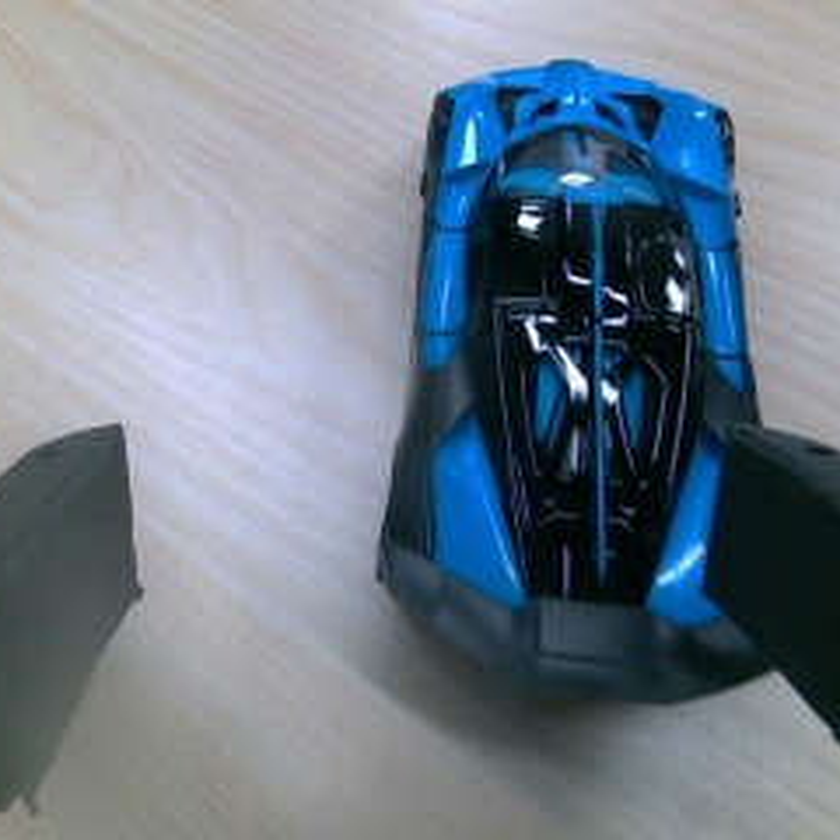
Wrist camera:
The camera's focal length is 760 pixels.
Width of the blue car @ x=582, y=379 greater than 90 millimeters? Format: JSON
=> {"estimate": false}
